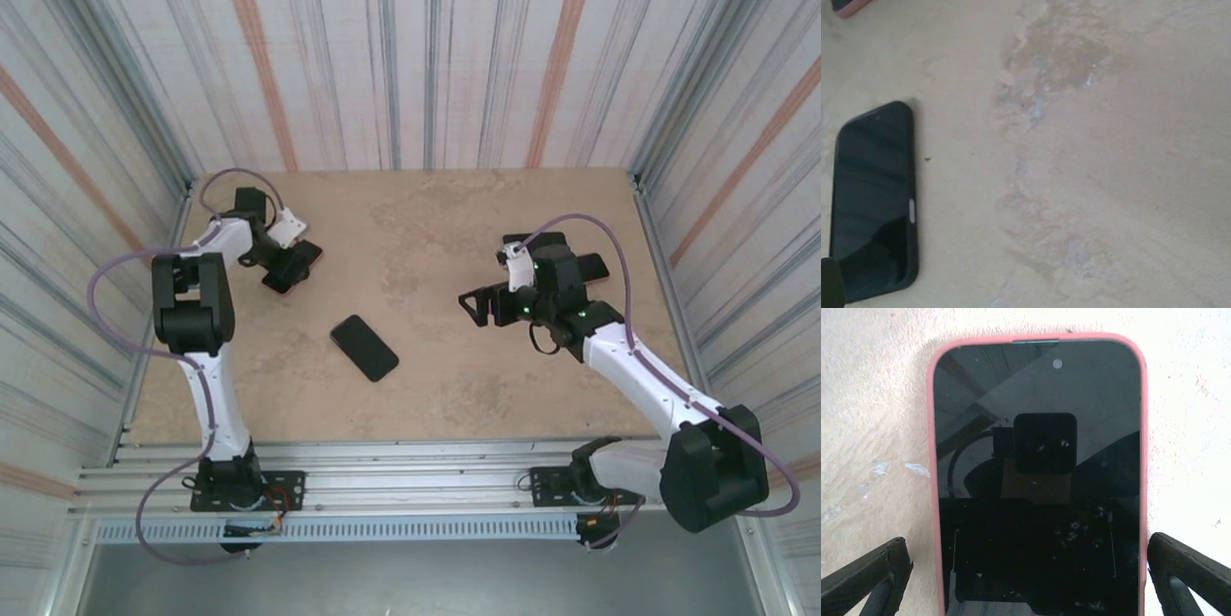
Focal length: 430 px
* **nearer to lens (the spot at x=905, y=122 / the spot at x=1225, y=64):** spot at x=1225, y=64
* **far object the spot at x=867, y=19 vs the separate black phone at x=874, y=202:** spot at x=867, y=19
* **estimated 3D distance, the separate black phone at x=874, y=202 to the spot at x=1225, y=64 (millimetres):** 267
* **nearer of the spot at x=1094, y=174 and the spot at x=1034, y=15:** spot at x=1094, y=174
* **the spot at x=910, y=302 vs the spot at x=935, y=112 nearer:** spot at x=910, y=302
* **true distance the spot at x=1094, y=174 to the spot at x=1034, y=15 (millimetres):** 148
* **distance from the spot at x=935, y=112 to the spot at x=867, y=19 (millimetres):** 161
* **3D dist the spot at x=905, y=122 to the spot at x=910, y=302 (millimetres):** 137
